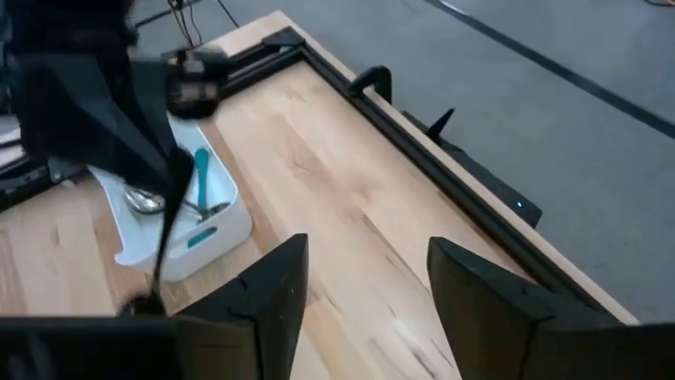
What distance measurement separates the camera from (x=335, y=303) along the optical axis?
370mm

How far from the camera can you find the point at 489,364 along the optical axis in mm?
70

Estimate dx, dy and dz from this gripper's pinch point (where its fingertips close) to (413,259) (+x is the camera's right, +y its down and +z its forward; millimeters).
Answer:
(75, 57, 278)

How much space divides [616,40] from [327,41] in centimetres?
161.3

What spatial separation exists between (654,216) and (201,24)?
2.68 meters

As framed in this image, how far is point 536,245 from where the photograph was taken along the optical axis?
1.203ft

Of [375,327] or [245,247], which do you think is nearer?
[375,327]

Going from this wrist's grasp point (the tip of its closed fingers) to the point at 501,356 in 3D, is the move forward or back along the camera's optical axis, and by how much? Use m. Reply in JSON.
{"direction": "back", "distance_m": 0.043}

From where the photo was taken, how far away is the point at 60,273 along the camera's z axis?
1.406ft

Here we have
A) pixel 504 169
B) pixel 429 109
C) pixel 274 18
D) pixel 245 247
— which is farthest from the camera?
pixel 429 109

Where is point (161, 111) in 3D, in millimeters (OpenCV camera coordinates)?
(-97, -44, 187)

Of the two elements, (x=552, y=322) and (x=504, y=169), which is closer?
(x=552, y=322)

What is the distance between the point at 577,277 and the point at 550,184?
1261mm

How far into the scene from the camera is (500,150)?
5.057ft

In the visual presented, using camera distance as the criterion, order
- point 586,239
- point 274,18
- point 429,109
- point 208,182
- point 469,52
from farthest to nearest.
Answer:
point 469,52
point 429,109
point 586,239
point 274,18
point 208,182

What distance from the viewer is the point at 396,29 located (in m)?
2.12

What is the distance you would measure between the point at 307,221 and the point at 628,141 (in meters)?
1.71

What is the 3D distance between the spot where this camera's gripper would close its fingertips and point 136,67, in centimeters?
16.7

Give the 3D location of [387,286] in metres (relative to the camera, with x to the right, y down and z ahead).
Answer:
(0.054, 0.103, 0.374)

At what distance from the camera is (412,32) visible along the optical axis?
6.828 feet

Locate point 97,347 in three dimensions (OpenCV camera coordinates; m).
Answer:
(-0.025, 0.016, 0.035)

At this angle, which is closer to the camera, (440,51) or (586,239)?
(586,239)

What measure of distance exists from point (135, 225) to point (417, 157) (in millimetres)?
367

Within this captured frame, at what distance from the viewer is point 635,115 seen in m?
1.57

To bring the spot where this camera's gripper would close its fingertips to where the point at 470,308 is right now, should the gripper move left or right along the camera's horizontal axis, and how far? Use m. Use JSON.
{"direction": "right", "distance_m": 0.019}

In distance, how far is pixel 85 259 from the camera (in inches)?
17.16

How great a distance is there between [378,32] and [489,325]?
7.532 feet
